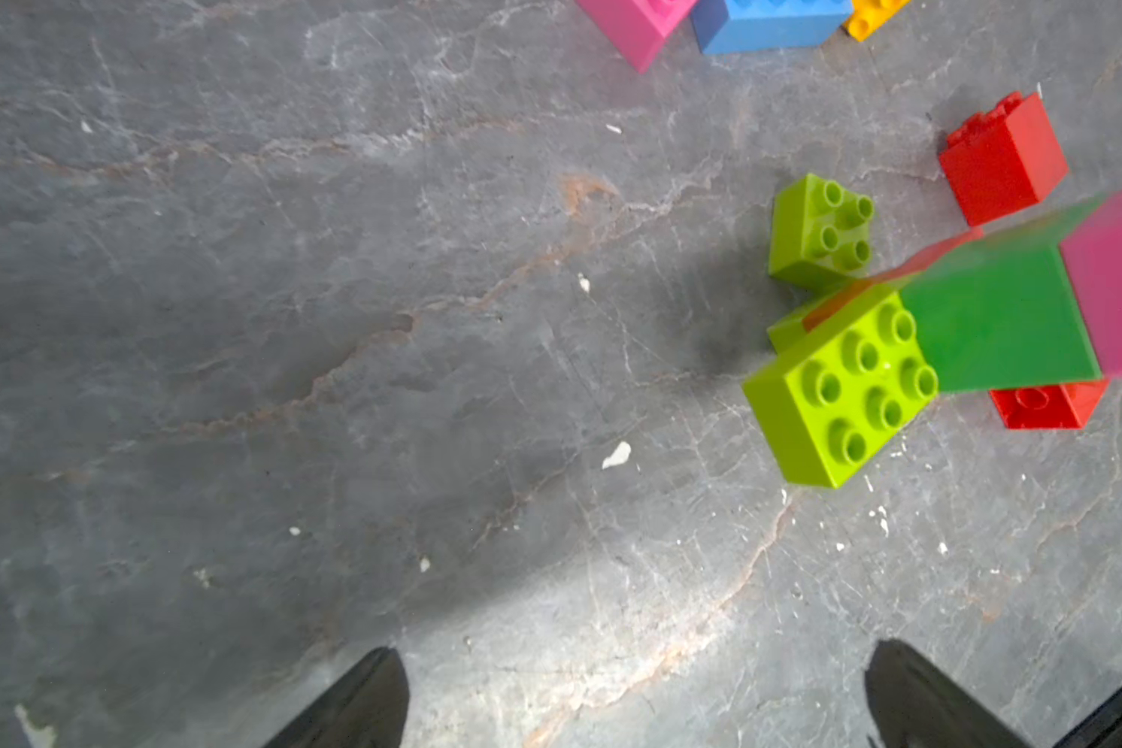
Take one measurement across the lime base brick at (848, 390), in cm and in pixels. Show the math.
Actual size ~ 5.1 cm
Edges: (771, 447), (916, 342)
Size in pixels = sqrt((916 - 771)**2 + (447 - 342)**2) = 179 px
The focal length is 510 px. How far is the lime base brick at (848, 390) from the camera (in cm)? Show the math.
Distance from the camera = focal length * actual size / size in pixels = 510 * 5.1 / 179 = 14.5 cm
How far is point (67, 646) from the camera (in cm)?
11.1
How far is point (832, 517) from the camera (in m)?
0.205
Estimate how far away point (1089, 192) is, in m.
0.305
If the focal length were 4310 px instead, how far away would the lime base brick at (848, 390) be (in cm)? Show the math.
Distance from the camera = focal length * actual size / size in pixels = 4310 * 5.1 / 179 = 122.8 cm
